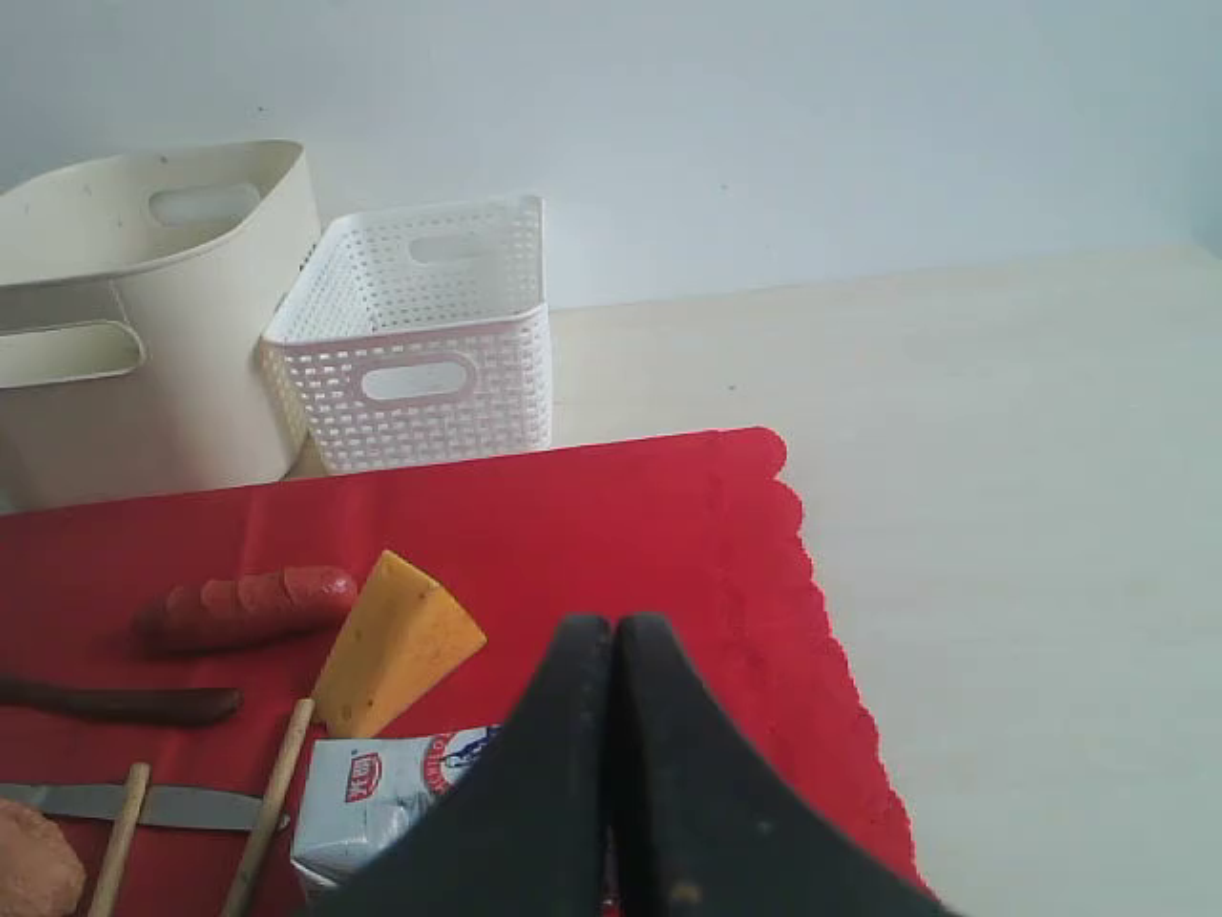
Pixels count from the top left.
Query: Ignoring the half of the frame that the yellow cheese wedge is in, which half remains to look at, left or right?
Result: right
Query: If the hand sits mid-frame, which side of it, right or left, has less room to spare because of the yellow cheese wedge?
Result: left
